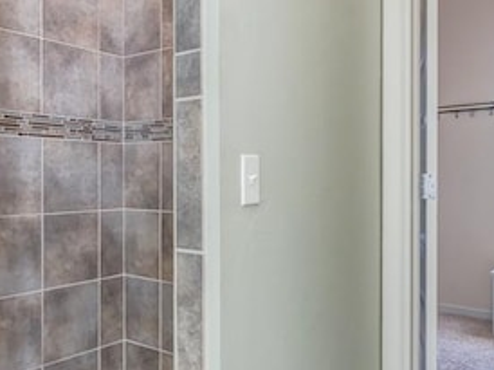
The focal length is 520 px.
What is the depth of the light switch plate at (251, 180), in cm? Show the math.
Endpoints: (250, 153), (250, 206)
Actual size ≈ 12.5 cm
Size in the image = 206 − 153 = 53 px
Depth = focal length × actual size / size in the image = 520 × 12.5 / 53 = 122.6 cm
